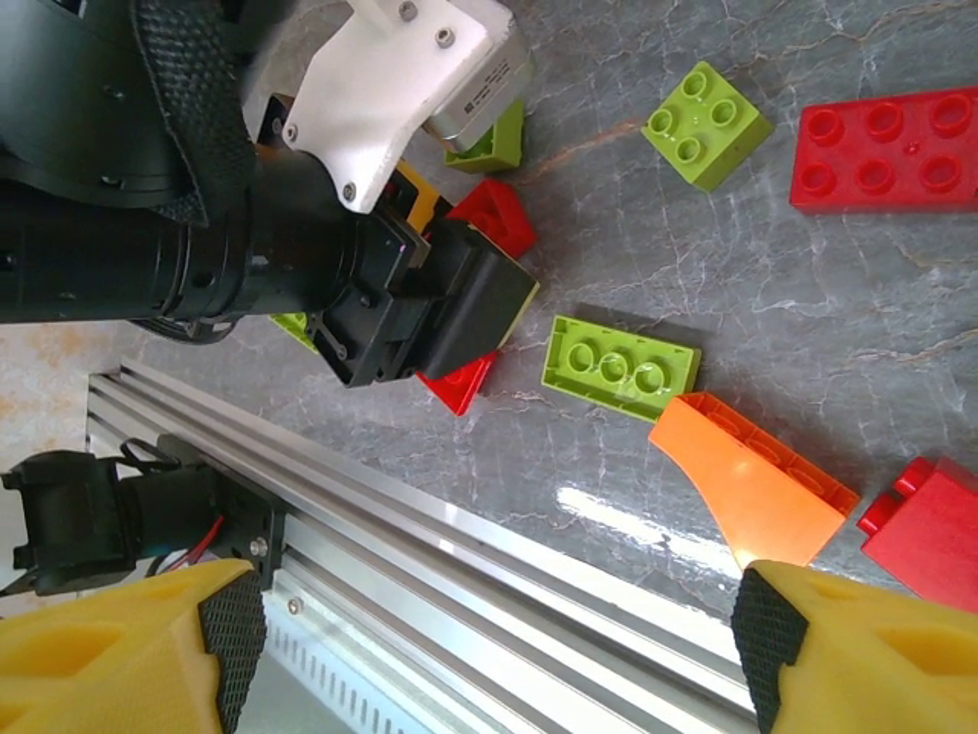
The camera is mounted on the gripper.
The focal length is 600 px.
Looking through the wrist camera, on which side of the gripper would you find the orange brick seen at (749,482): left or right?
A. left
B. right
B. right
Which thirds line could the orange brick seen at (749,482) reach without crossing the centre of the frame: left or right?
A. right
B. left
A. right
